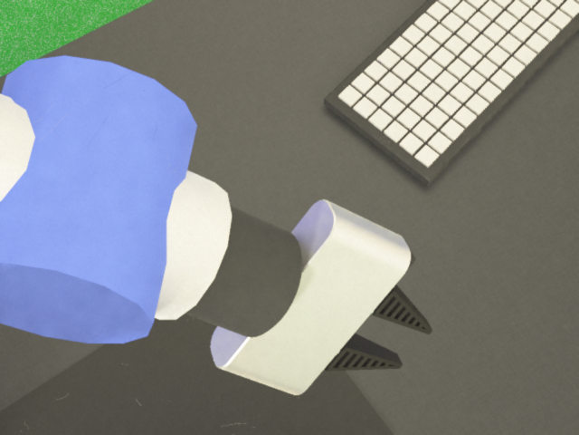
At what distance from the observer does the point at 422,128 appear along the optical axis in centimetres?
108.4

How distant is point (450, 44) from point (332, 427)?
15.57 inches

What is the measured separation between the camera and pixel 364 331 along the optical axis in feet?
3.330

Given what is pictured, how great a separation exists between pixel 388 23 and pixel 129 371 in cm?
43.5

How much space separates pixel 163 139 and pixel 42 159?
0.063 metres

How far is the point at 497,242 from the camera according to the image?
3.461ft

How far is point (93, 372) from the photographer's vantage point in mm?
990

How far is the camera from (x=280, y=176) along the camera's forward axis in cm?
107.7

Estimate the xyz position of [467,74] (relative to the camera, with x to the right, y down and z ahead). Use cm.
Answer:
(17.2, -13.8, 111.3)

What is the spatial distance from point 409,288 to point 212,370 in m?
0.191

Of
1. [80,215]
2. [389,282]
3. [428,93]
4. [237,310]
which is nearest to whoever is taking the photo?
[80,215]

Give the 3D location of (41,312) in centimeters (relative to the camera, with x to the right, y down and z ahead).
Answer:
(-12.6, 4.8, 58.1)

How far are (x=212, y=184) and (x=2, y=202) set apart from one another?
4.81 inches

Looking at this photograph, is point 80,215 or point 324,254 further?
point 324,254

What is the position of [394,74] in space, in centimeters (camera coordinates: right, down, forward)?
(10.2, -13.8, 111.1)

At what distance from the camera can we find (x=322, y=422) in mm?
977

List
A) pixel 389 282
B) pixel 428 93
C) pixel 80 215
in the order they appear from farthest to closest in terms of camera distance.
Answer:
pixel 428 93 > pixel 389 282 > pixel 80 215

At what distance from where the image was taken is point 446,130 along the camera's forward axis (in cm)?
108.4

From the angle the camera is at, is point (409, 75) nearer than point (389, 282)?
No

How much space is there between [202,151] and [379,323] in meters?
0.235

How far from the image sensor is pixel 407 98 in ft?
3.599

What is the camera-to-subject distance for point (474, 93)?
1105 millimetres

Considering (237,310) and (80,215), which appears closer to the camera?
(80,215)
